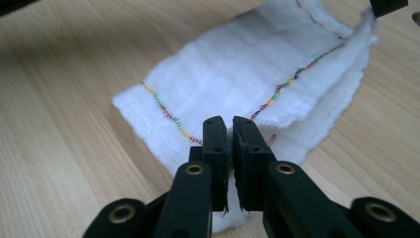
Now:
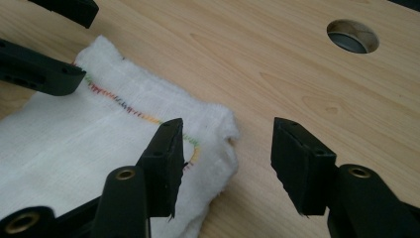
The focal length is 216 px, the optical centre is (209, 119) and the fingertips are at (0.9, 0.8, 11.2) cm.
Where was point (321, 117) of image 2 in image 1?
[407, 62]
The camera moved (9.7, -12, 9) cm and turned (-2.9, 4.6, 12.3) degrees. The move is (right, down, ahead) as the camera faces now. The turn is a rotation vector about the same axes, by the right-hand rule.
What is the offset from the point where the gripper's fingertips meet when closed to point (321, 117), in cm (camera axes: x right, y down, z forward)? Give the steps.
In image 1: (407, 62)
Lens distortion: small
Corrected for the turn = (407, 62) rotated by (2.9, -4.6, -12.3) degrees = (364, 17)
Parallax in y = 17 - 117 = -100 px
Pixels from centre = 17 - 119 = -102 px
Depth = (focal length * move down - pixels from centre * move ahead) / parallax = (216 * (-12) - (-102) * 9) / (-100) = (-2592 - (-918)) / (-100) = -1674 / (-100) = 16.7 cm
Right of the camera = (x - centre x) * depth / focal length = (321 - 209) * 16.7 / 216 = 8.7 cm
Down from the camera = (y - centre y) * depth / focal length = (117 - 119) * 16.7 / 216 = -0.2 cm
Offset = (right, down, depth) - fingertips = (8.7, -0.2, 16.7) - (0.9, 0.8, 11.2) = (7.8, -1.0, 5.5) cm
Between the fingers? no
